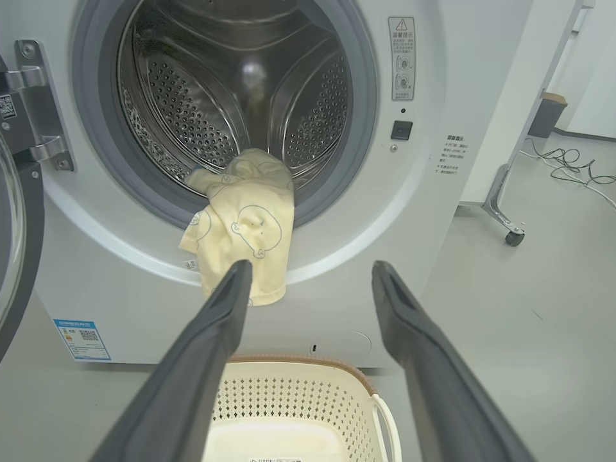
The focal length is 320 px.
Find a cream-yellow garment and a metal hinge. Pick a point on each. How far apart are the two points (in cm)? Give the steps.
Cream-yellow garment: at (240, 230), depth ~ 42.7 cm
Metal hinge: at (26, 81), depth ~ 30.0 cm
Difference in the image plane ~ 24.3 cm
Depth difference = 42.7 - 30.0 = 12.7 cm
Total distance = sqrt(difference in the image plane**2 + depth difference**2) = sqrt(24.3**2 + 12.7**2) = 27.4 cm
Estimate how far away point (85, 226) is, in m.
0.40
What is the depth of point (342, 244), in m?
0.46
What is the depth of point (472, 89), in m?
0.34
